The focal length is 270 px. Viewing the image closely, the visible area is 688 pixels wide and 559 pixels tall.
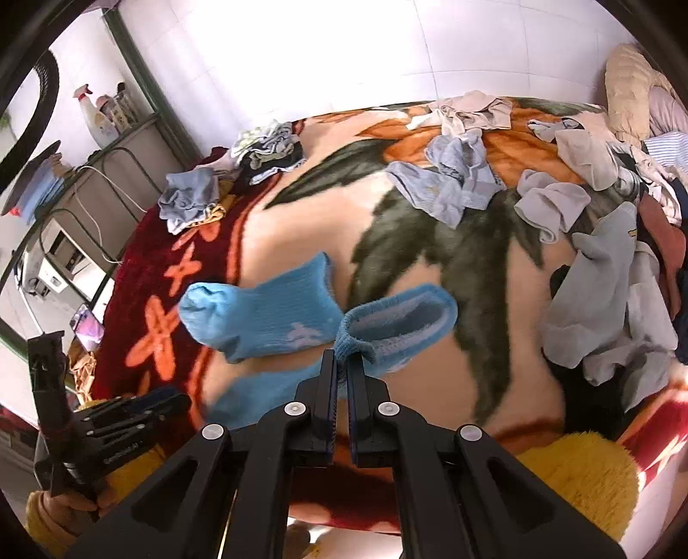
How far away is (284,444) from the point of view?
0.062 meters

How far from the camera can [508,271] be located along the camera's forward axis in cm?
23.5

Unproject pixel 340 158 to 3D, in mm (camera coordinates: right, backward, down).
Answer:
(-6, -447, -240)

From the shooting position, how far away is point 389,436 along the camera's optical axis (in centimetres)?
7.1

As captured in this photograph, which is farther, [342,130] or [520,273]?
[342,130]

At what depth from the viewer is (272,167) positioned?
0.498 metres

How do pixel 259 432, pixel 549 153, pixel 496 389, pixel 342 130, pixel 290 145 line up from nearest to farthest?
pixel 259 432
pixel 496 389
pixel 549 153
pixel 290 145
pixel 342 130

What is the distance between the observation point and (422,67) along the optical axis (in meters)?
0.537

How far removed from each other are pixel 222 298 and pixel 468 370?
30.1cm

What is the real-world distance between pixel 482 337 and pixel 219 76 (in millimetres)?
965

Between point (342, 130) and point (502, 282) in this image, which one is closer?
point (502, 282)

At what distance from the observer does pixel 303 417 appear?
2.91 inches

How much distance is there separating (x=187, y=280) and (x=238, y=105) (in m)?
0.664

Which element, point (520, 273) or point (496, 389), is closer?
point (496, 389)

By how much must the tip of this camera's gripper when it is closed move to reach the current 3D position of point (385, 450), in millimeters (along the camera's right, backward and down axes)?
(11, 64, 10)

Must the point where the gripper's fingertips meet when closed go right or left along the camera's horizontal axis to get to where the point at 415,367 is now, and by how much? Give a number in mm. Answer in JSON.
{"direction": "right", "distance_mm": 64}

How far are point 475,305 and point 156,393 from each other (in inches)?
12.92

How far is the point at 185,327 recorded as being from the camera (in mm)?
333

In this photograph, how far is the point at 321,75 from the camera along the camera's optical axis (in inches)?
23.36

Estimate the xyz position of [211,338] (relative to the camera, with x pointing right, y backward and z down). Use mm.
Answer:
(-164, -294, 62)

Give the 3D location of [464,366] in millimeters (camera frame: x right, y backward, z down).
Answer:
(108, -213, 70)

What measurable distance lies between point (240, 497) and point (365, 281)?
0.251 metres

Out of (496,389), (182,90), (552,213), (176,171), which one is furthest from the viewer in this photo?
(176,171)

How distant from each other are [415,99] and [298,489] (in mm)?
914

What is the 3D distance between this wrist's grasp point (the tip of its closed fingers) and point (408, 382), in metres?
0.119

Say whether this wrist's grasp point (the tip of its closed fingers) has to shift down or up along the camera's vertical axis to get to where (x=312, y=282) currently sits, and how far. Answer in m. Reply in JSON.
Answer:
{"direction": "up", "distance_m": 0.042}

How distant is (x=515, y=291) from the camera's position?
0.224m
